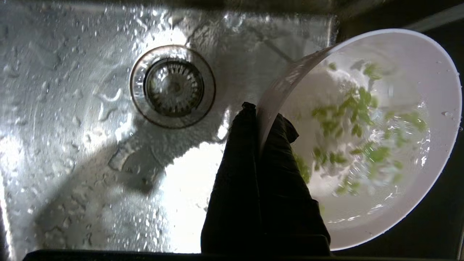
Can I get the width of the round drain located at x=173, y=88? roughly 11.3cm
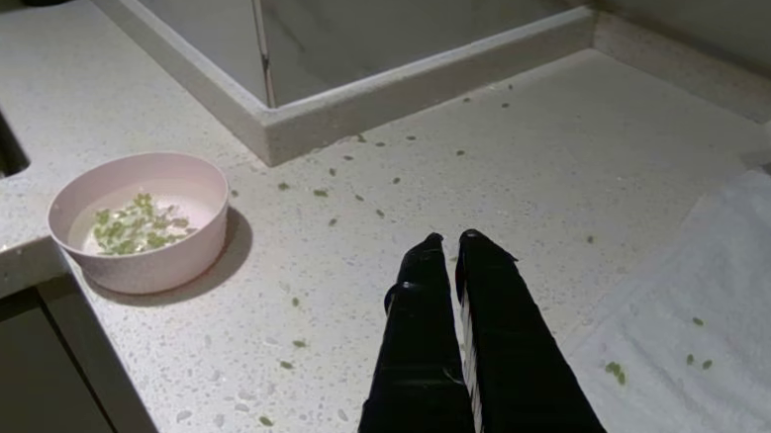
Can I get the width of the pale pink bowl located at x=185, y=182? roughly 12.0cm
